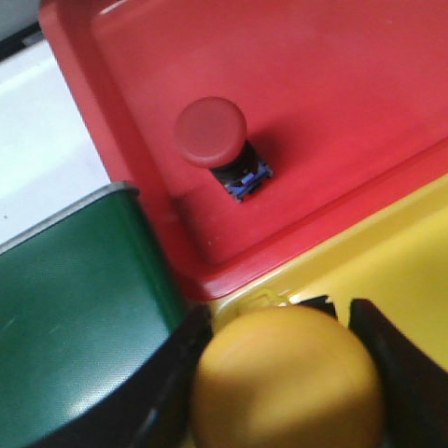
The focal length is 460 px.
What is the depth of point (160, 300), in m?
0.23
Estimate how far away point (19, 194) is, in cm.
32.6
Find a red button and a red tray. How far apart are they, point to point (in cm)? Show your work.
Red button: pixel (210, 126), depth ≈ 23.1 cm
Red tray: pixel (366, 98), depth ≈ 30.5 cm
Difference in the image plane ≈ 9.8 cm
Depth difference = 30.5 - 23.1 = 7.4 cm
Straight-line distance = √(difference in the image plane² + depth difference²) = √(9.8² + 7.4²) = 12.3 cm
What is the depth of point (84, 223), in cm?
23.7
